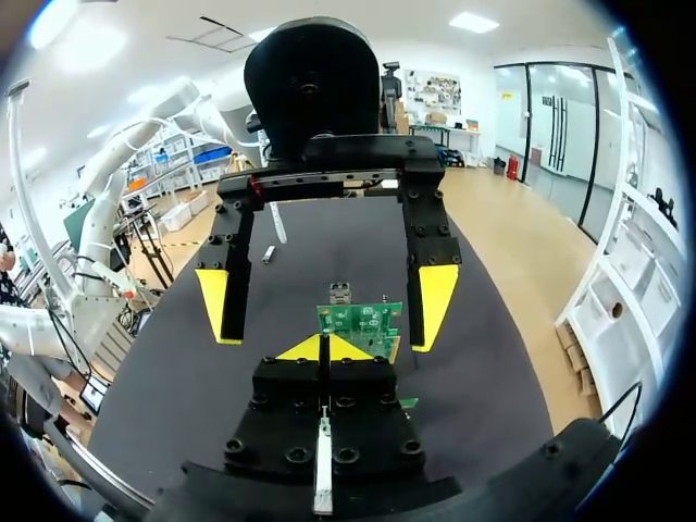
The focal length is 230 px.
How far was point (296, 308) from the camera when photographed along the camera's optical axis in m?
0.363

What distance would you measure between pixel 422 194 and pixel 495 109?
511.8 centimetres

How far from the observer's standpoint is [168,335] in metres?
0.317

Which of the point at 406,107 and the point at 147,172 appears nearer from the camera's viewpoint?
the point at 406,107

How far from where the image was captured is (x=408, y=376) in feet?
0.806

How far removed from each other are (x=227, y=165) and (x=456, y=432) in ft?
16.076

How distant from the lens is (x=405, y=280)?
1.277 ft

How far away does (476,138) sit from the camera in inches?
134.36

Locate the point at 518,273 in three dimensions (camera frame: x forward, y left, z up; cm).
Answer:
(131.0, -138.1, -14.6)

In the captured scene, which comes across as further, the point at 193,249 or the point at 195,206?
the point at 195,206

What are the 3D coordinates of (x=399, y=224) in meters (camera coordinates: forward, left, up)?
(0.547, -0.162, 0.072)

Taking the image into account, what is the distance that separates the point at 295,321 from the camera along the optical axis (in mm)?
340

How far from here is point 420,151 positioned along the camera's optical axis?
0.368 ft

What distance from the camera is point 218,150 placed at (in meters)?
3.830

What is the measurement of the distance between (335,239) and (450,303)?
28.5 cm

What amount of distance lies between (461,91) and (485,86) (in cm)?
61.7

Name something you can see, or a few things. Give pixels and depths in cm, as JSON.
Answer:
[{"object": "green board", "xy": [362, 318], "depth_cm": 17.4}]

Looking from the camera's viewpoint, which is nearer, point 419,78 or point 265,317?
point 265,317
